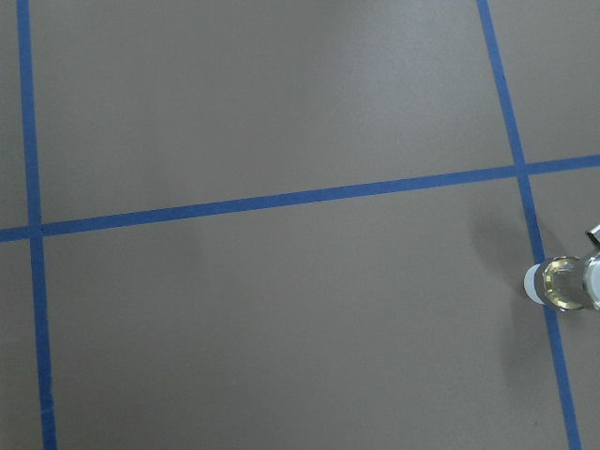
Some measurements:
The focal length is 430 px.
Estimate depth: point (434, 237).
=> Looks like 36.2 centimetres.
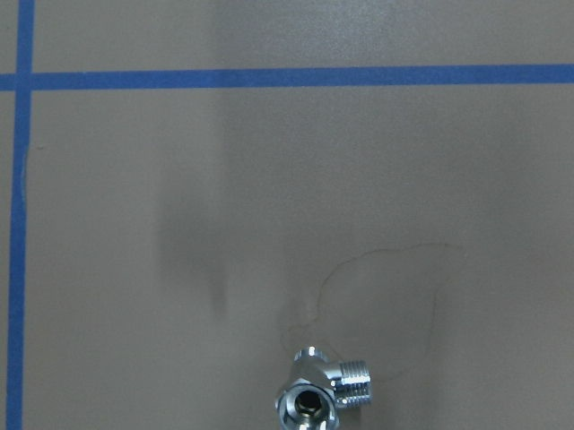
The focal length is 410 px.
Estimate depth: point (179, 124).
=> Looks like 23.2 centimetres.
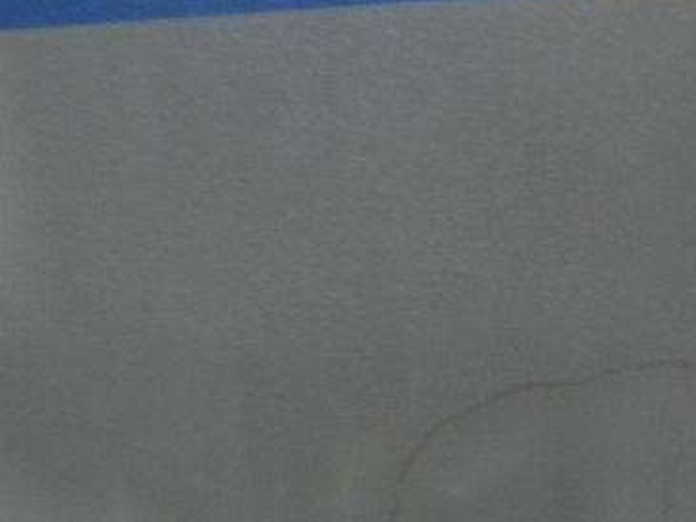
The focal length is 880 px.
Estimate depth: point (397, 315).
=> Looks like 20.5 centimetres.
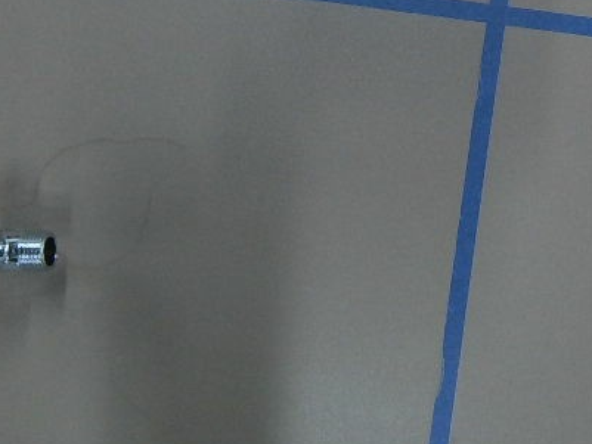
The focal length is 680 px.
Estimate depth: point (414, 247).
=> Looks like 35.9 centimetres.
